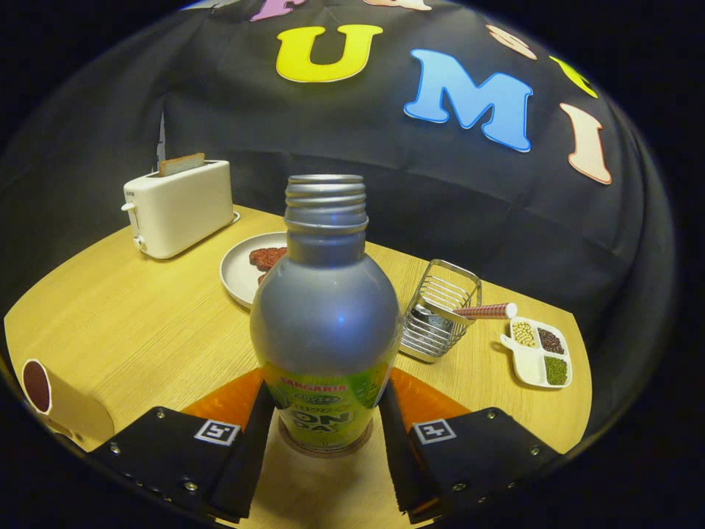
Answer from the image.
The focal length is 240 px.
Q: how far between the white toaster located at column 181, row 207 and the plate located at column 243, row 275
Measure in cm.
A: 19.5
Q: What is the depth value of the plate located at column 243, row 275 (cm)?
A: 33.8
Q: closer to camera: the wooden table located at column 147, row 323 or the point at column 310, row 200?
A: point at column 310, row 200
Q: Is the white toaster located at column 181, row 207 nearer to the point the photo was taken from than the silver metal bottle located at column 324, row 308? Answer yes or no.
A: No.
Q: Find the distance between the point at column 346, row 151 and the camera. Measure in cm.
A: 52.2
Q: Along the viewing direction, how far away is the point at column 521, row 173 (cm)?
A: 39.6
